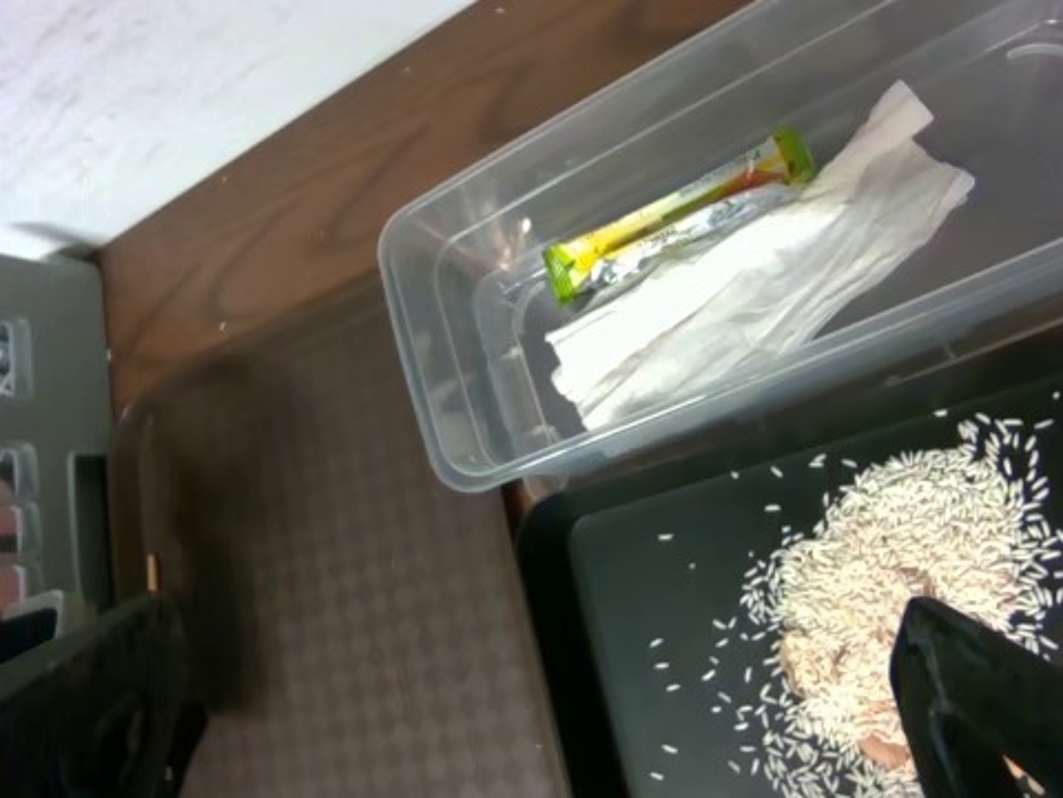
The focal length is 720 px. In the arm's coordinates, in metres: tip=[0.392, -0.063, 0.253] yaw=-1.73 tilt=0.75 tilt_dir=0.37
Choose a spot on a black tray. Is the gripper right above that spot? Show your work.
Black tray: at (616, 595)
Going straight down, the gripper lands at: (778, 579)
Error right in the picture ≈ -0.077 m
Error up in the picture ≈ -0.009 m
Picture right, in the arm's axes = (cos(yaw), sin(yaw)) = (cos(-1.73), sin(-1.73)) = (-0.159, -0.987)
Picture up, in the arm's axes = (-sin(yaw), cos(yaw)) = (0.987, -0.159)
Move = error right × picture right + error up × picture up = -0.077 × (-0.159, -0.987) + (-0.009) × (0.987, -0.159) = (0.003, 0.077) m
New position = tip + move = (0.392, -0.063) + (0.003, 0.077) = (0.395, 0.014) m
Length of the move = √(0.003² + 0.077²) = 0.077 m
Lined up (within 0.02 m)? 0.077 ≥ 0.02, so no
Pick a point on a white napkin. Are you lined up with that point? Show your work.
White napkin: at (729, 307)
Going straight down, the gripper lands at: (778, 579)
Error right in the picture ≈ -0.013 m
Error up in the picture ≈ 0.127 m
Picture right, in the arm's axes = (cos(yaw), sin(yaw)) = (cos(-1.73), sin(-1.73)) = (-0.159, -0.987)
Picture up, in the arm's axes = (-sin(yaw), cos(yaw)) = (0.987, -0.159)
Move = error right × picture right + error up × picture up = -0.013 × (-0.159, -0.987) + 0.127 × (0.987, -0.159) = (0.127, -0.007) m
New position = tip + move = (0.392, -0.063) + (0.127, -0.007) = (0.519, -0.070) m
Length of the move = √(0.127² + (-0.007)²) = 0.127 m
Lined up (within 0.02 m)? 0.127 ≥ 0.02, so no
